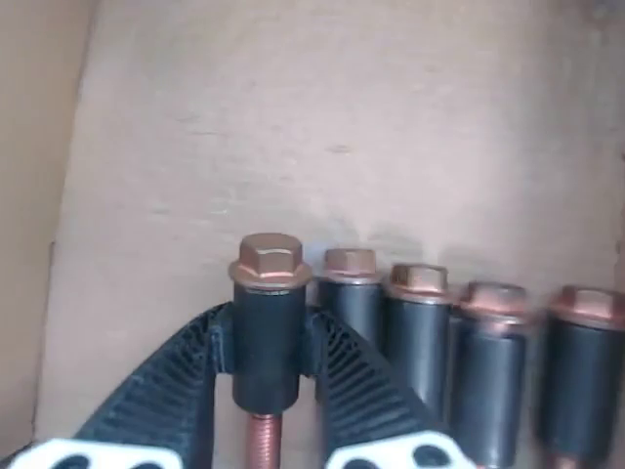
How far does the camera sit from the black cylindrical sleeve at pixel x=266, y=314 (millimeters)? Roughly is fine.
Looks like 110 mm.

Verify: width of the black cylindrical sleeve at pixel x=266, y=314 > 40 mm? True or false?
false

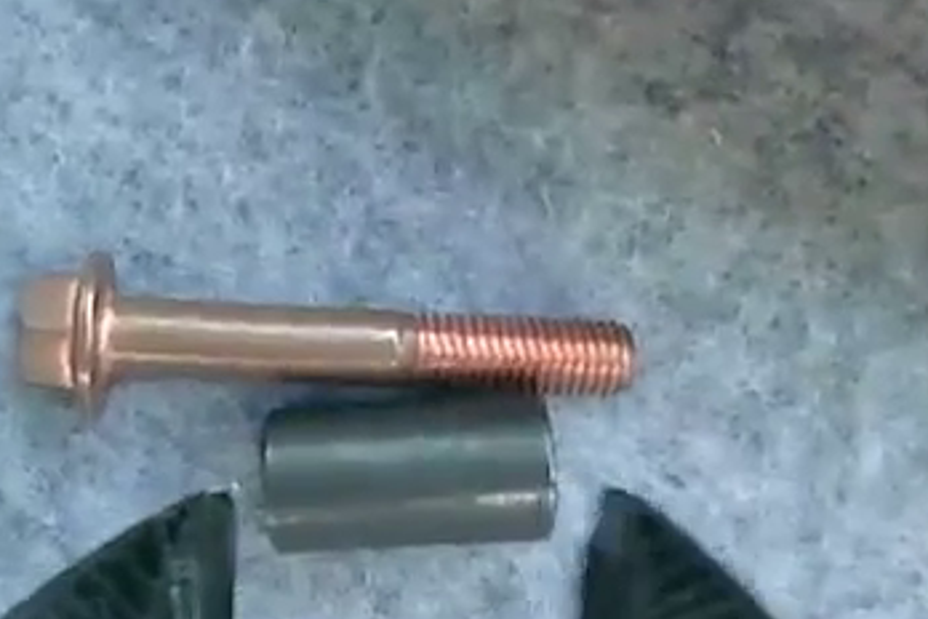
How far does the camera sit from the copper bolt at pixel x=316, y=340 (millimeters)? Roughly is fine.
Looks like 150 mm.

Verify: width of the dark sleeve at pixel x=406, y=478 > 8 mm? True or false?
true

